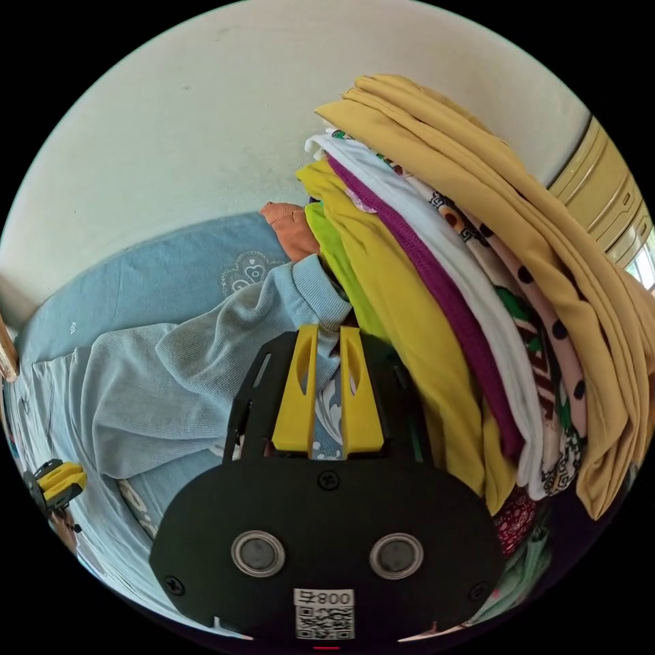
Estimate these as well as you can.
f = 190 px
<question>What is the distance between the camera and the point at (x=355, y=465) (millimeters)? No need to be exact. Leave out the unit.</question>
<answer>48</answer>
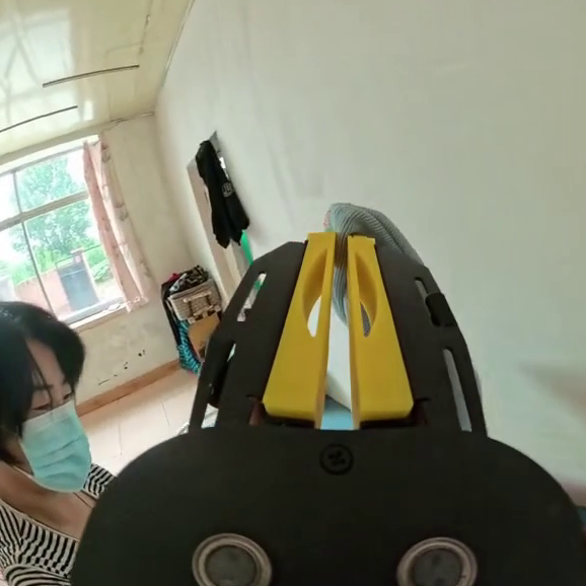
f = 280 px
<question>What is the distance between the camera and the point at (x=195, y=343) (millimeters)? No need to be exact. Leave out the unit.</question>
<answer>3814</answer>
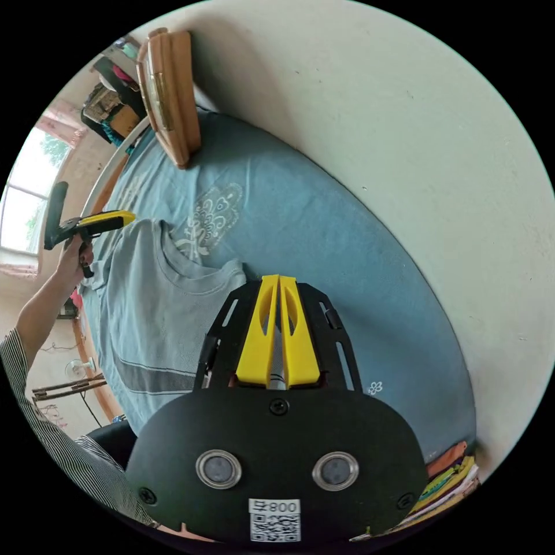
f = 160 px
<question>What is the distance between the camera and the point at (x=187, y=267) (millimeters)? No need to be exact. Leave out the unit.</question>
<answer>282</answer>
